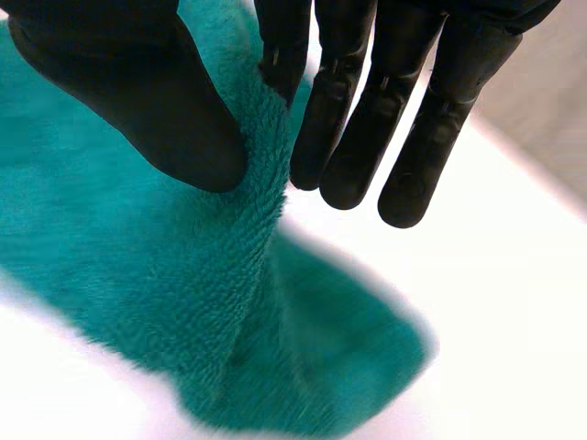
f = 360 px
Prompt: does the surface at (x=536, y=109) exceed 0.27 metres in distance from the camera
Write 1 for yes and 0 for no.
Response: 1

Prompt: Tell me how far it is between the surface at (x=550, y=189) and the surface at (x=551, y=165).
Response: Going straight from the surface at (x=550, y=189) to the surface at (x=551, y=165) covers 0.059 metres.

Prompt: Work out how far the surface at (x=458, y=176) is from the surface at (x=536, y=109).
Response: Measured point to point, the surface at (x=458, y=176) and the surface at (x=536, y=109) are 0.266 metres apart.

